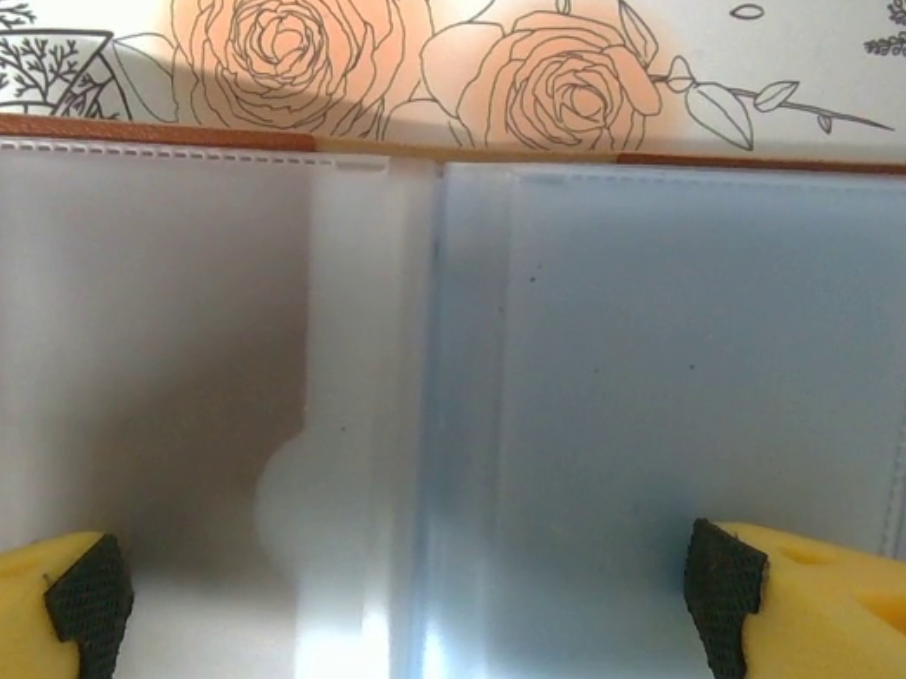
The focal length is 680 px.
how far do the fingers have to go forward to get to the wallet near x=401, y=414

1.3 cm

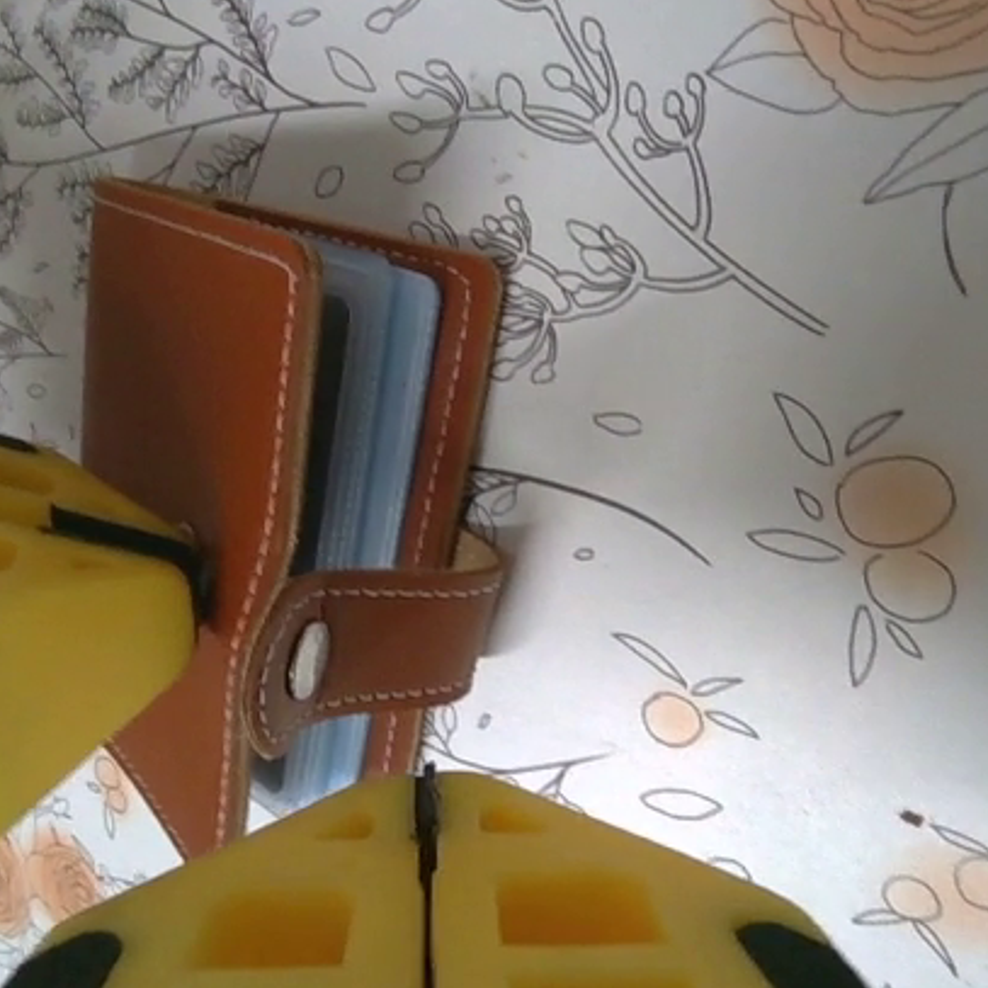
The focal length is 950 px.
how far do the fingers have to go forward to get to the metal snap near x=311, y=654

2.8 cm

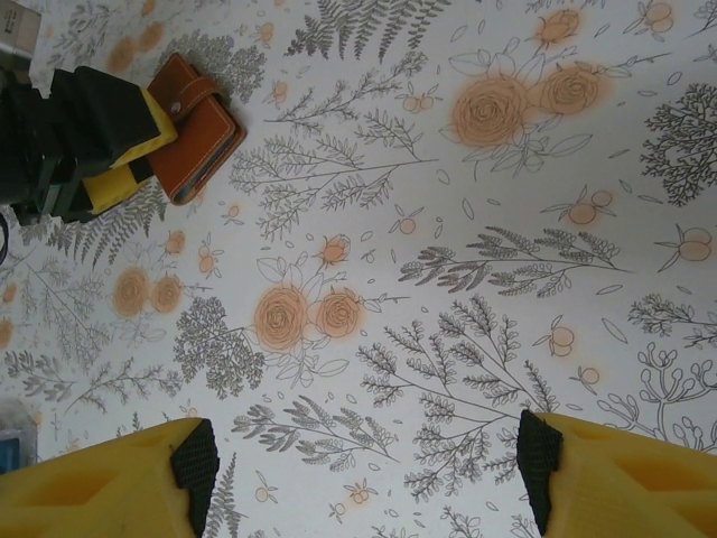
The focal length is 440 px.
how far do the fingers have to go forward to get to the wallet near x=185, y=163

25.4 cm

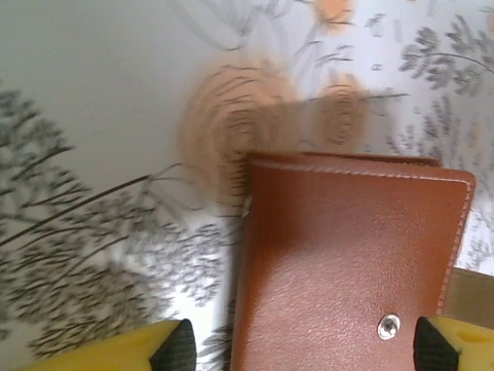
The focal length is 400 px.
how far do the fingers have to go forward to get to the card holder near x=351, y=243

2.8 cm

